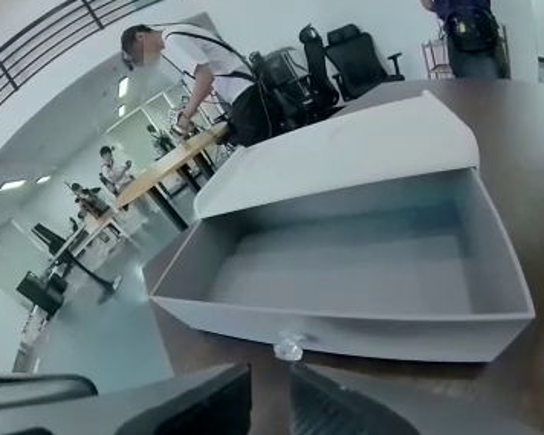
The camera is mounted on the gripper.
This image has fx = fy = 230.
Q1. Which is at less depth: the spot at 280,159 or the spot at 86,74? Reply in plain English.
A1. Of the two, the spot at 280,159 and the spot at 86,74, the one nearest the camera is the spot at 280,159.

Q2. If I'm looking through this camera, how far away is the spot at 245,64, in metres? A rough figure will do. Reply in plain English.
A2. The spot at 245,64 has a depth from the camera of 1.3 m.

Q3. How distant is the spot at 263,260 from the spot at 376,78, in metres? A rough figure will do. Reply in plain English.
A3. The Euclidean distance from the spot at 376,78 to the spot at 263,260 measures 2.3 m.

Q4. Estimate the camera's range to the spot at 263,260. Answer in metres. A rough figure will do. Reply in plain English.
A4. The camera sees the spot at 263,260 at a depth of 0.2 m.

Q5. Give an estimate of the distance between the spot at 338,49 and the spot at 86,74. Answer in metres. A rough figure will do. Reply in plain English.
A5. The straight-line distance between the spot at 338,49 and the spot at 86,74 is 3.0 m.

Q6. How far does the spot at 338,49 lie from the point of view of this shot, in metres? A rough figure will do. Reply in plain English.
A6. The picture puts the spot at 338,49 at a depth of 2.0 m.

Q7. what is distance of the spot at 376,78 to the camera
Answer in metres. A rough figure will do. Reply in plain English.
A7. The picture puts the spot at 376,78 at a depth of 1.9 m.

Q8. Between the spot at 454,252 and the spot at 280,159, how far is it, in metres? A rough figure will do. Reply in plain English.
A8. distance from the spot at 280,159 to the spot at 454,252 is roughly 0.2 m

